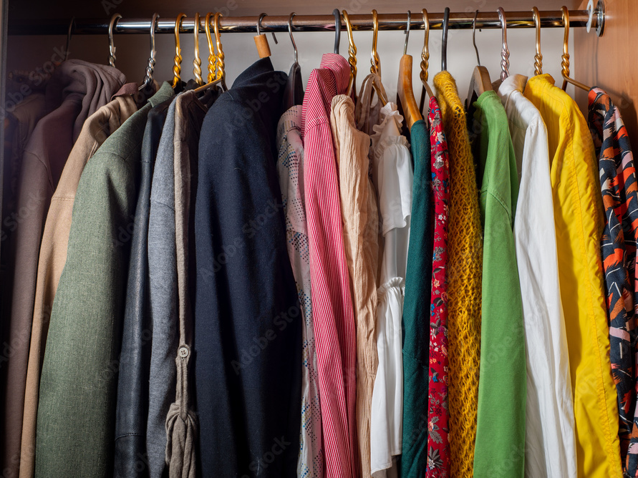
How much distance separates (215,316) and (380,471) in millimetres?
359

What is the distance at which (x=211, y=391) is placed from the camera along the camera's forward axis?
0.70m

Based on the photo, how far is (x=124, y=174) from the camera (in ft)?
2.45

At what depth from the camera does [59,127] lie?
2.70 ft

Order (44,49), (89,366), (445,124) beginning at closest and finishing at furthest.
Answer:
1. (89,366)
2. (445,124)
3. (44,49)

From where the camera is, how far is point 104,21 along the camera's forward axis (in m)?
1.01

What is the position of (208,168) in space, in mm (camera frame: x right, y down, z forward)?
(-177, -113, 744)

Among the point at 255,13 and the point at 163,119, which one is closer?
the point at 163,119

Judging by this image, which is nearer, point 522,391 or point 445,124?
point 522,391

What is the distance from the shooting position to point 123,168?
745 millimetres

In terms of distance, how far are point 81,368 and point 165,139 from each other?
0.39 meters

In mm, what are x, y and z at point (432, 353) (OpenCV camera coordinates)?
(176, 179, 731)

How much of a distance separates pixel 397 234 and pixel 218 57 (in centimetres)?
52

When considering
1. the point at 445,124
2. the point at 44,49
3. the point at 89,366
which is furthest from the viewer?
the point at 44,49

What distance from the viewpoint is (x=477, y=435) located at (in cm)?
72

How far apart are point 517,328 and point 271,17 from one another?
762 millimetres

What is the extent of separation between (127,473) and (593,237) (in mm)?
816

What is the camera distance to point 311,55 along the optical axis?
124cm

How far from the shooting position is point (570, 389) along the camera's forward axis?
28.5 inches

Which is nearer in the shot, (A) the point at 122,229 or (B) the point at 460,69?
(A) the point at 122,229

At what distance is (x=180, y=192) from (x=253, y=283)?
0.63ft

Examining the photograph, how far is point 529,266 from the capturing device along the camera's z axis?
755mm

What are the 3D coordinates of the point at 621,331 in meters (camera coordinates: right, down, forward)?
(0.46, 0.14, 0.73)
